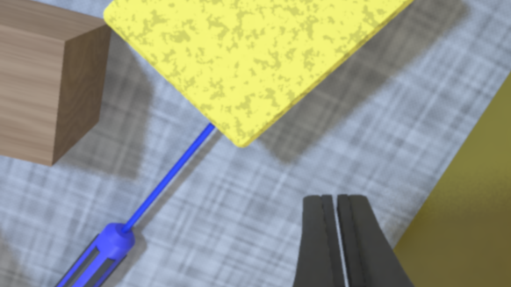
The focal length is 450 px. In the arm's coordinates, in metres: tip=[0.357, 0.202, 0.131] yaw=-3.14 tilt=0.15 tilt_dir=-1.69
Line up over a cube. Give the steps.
Cube: pixel (48, 77)
Where the gripper would land: (307, 90)
Offset right in the image ≈ -0.080 m
Offset up in the image ≈ 0.018 m
Image right, in the arm's axes = (cos(yaw), sin(yaw)) = (cos(-3.14), sin(-3.14)) = (-1.000, -0.002)
Image up, in the arm's axes = (-sin(yaw), cos(yaw)) = (0.002, -1.000)
Move = offset right * image right + offset up * image up = -0.080 * (-1.000, -0.002) + 0.018 * (0.002, -1.000) = (0.080, -0.018) m
Target = tip + move = (0.357, 0.202) + (0.080, -0.018) = (0.437, 0.184) m
Length of the move = sqrt(0.080^2 + (-0.018)^2) = 0.082 m
Lined up already (within 0.02 m)? 0.082 >= 0.02, so no
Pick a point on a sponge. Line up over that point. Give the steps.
Sponge: pixel (274, 3)
Where the gripper would land: (307, 90)
Offset right in the image ≈ -0.012 m
Offset up in the image ≈ 0.038 m
Image right, in the arm's axes = (cos(yaw), sin(yaw)) = (cos(-3.14), sin(-3.14)) = (-1.000, -0.002)
Image up, in the arm's axes = (-sin(yaw), cos(yaw)) = (0.002, -1.000)
Move = offset right * image right + offset up * image up = -0.012 * (-1.000, -0.002) + 0.038 * (0.002, -1.000) = (0.012, -0.038) m
Target = tip + move = (0.357, 0.202) + (0.012, -0.038) = (0.369, 0.164) m
Length of the move = sqrt(0.012^2 + (-0.038)^2) = 0.040 m
Lined up already (within 0.02 m)? 0.040 >= 0.02, so no
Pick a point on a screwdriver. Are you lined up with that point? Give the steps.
Screwdriver: pixel (97, 261)
Where the gripper would land: (307, 90)
Offset right in the image ≈ -0.090 m
Offset up in the image ≈ -0.069 m
Image right, in the arm's axes = (cos(yaw), sin(yaw)) = (cos(-3.14), sin(-3.14)) = (-1.000, -0.002)
Image up, in the arm's axes = (-sin(yaw), cos(yaw)) = (0.002, -1.000)
Move = offset right * image right + offset up * image up = -0.090 * (-1.000, -0.002) + (-0.069) * (0.002, -1.000) = (0.090, 0.069) m
Target = tip + move = (0.357, 0.202) + (0.090, 0.069) = (0.447, 0.271) m
Length of the move = sqrt(0.090^2 + 0.069^2) = 0.113 m
Lined up (within 0.02 m)? 0.113 >= 0.02, so no
